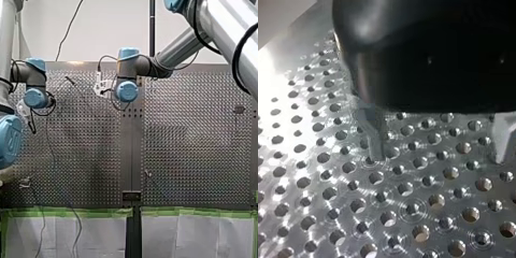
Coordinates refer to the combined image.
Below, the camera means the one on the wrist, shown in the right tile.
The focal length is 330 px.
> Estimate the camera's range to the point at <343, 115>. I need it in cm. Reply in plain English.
Approximately 23.9 centimetres.
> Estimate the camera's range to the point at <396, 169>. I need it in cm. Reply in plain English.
Approximately 20.1 centimetres.
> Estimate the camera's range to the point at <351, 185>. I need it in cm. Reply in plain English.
Approximately 20.0 centimetres.
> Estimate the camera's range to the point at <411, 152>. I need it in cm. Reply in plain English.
Approximately 20.7 centimetres.
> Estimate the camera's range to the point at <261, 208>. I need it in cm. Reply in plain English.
Approximately 20.1 centimetres.
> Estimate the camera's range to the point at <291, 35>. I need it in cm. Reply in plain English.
Approximately 32.1 centimetres.
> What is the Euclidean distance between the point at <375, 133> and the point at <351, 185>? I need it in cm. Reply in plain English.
approx 5.8 centimetres
